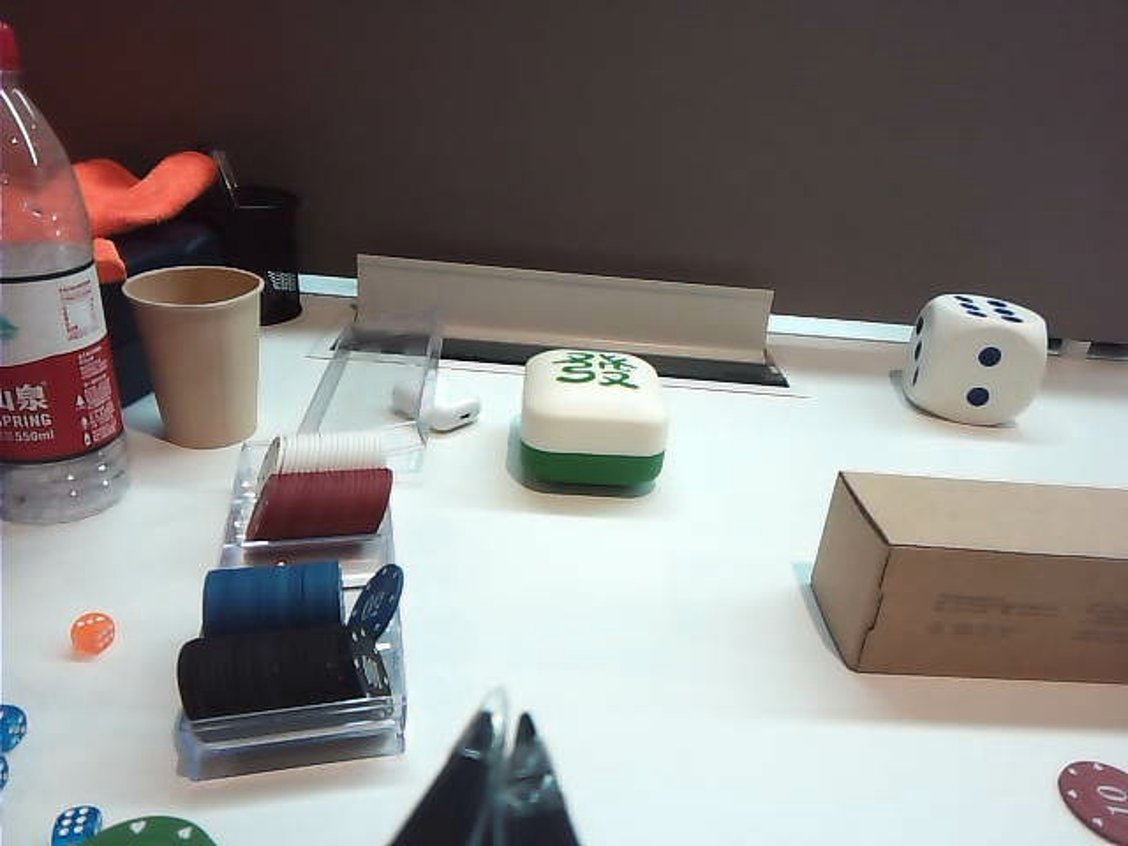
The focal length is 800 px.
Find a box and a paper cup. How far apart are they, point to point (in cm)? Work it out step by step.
Box: pixel (987, 571), depth: about 33.8 cm
Paper cup: pixel (196, 353), depth: about 45.2 cm
Offset in the image plane: about 40.0 cm
Depth offset = 45.2 - 33.8 = 11.4 cm
Distance = sqrt(offset in the image plane^2 + depth offset^2) = sqrt(40.0^2 + 11.4^2) = 41.6 cm
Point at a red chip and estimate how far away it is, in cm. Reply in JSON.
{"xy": [1102, 799], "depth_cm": 30.3}
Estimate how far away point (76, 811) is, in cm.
25.8
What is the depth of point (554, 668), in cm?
34.3
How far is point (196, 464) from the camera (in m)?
0.47
